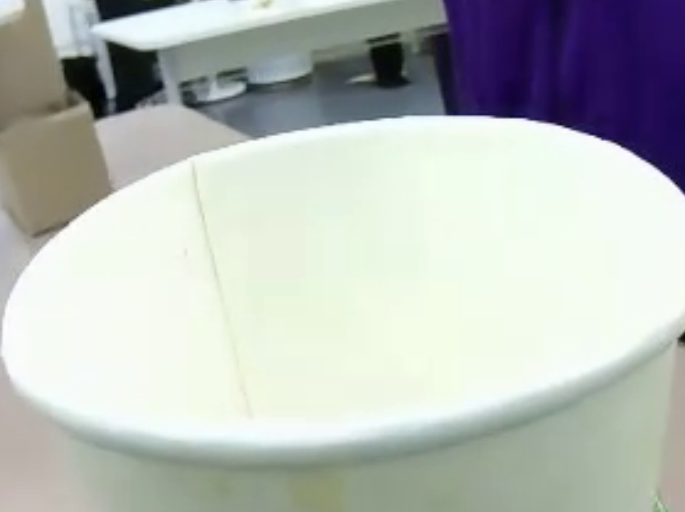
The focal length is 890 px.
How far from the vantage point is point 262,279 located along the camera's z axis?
0.437 ft

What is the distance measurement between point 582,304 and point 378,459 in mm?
55

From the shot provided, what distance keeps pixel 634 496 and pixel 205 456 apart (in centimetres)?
4.2

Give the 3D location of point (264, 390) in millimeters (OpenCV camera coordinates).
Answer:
(-12, 20, 135)

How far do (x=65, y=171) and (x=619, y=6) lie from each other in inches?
18.16

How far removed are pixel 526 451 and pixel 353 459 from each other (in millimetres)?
14

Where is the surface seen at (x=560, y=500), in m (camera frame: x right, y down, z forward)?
(0.019, 0.021, 0.074)

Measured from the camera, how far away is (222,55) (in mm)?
1828

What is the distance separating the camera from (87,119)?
718mm

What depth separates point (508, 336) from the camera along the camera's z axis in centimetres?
12.7

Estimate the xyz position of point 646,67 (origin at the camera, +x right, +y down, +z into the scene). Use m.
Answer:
(0.173, -0.108, 0.485)

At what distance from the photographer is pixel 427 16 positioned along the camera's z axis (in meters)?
1.975

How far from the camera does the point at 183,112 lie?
3.471 feet

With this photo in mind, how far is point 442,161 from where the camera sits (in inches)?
4.99

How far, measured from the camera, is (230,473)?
0.225ft

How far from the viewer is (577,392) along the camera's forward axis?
69 millimetres
